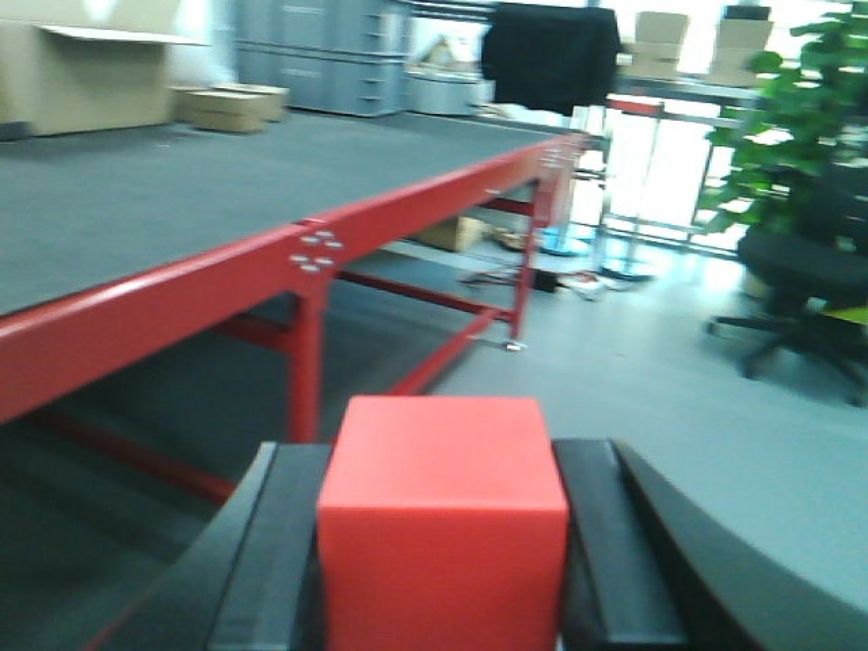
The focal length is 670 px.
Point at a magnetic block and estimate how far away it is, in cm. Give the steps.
Pixel: (442, 507)
Opposite edges: (318, 523), (567, 523)
Size in the image = 567 − 318 = 249 px
Real size ≈ 3.6 cm
Distance from the camera = focal length × real size ÷ size in the image = 670 × 3.6 ÷ 249 = 9.7 cm
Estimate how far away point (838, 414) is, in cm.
249.8
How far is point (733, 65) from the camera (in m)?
3.339
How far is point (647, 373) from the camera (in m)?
2.673
